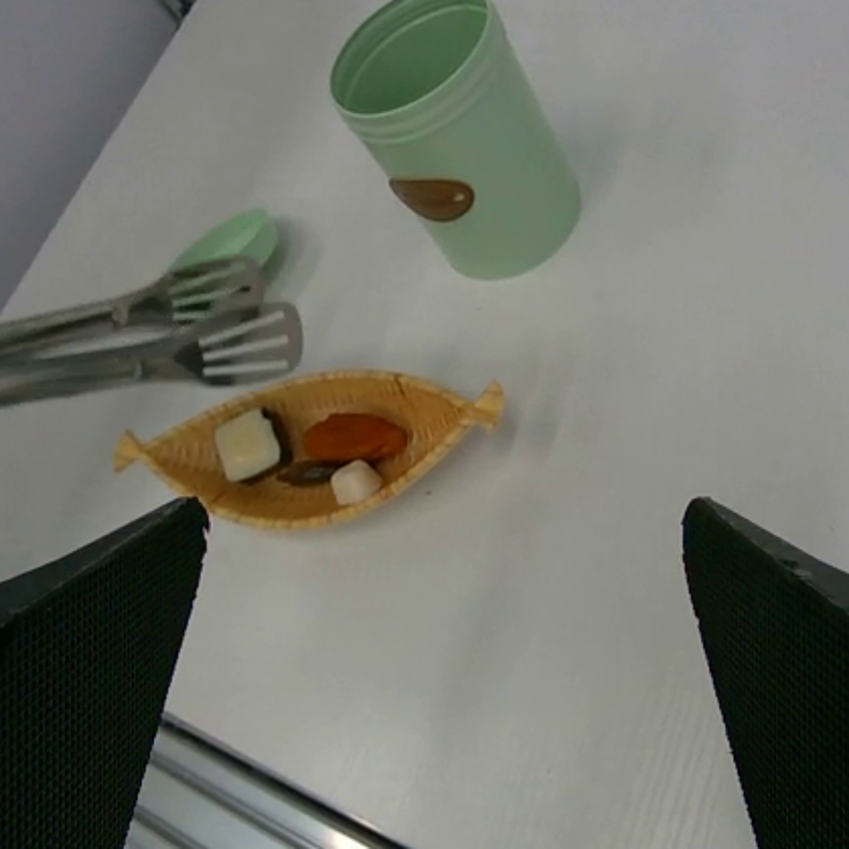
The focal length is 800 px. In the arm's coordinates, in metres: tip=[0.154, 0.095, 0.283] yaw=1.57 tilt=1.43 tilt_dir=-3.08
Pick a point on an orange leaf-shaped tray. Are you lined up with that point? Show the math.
Orange leaf-shaped tray: pixel (420, 406)
Where the gripper would land, going straight down: (694, 723)
Gap right in the image ≈ -0.132 m
Gap up in the image ≈ 0.187 m
Image right, in the arm's axes = (cos(yaw), sin(yaw)) = (cos(1.57), sin(1.57)) = (0.001, 1.000)
Image up, in the arm's axes = (-sin(yaw), cos(yaw)) = (-1.000, 0.001)
Move = gap right × image right + gap up × image up = -0.132 × (0.001, 1.000) + 0.187 × (-1.000, 0.001) = (-0.187, -0.132) m
Goal = tip + move = (0.154, 0.095) + (-0.187, -0.132) = (-0.033, -0.037) m
Distance to move = √((-0.187)² + (-0.132)²) = 0.229 m
Lined up (within 0.02 m)? 0.229 ≥ 0.02, so no
